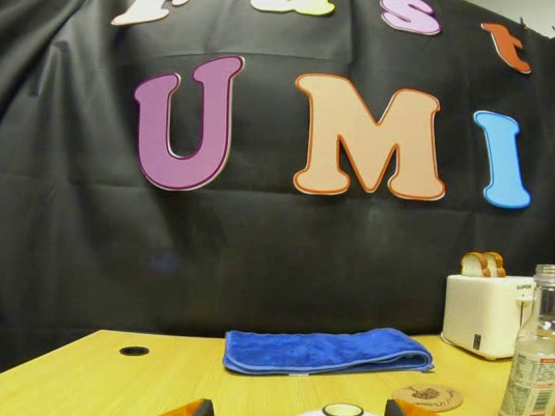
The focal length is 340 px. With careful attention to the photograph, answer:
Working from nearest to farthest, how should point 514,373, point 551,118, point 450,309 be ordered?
point 514,373 < point 450,309 < point 551,118

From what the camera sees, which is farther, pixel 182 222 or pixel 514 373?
pixel 182 222

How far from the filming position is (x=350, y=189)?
65.4 centimetres

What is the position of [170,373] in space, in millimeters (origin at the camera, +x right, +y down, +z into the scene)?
(-164, 267, 412)

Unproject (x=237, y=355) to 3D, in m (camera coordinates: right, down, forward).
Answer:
(-0.067, 0.256, 0.466)

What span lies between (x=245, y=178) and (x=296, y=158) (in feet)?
0.364

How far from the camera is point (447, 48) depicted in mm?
698

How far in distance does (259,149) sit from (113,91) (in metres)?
0.411

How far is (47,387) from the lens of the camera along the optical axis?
0.934 feet

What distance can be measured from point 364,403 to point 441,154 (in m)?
0.585

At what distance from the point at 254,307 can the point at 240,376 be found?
0.225m

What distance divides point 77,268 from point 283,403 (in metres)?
0.548

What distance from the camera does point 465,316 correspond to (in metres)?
0.514

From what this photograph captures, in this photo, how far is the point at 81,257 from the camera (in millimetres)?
631

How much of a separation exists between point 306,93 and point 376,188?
270mm

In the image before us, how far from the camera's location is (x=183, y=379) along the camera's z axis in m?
0.396

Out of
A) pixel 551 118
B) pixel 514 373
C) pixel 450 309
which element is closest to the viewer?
pixel 514 373

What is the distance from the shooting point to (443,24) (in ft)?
2.338

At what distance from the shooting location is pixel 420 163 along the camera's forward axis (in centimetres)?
65.0

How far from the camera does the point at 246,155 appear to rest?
2.185 feet

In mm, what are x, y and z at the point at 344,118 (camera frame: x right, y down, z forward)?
(134, -213, 658)

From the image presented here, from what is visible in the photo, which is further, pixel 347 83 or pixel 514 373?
pixel 347 83
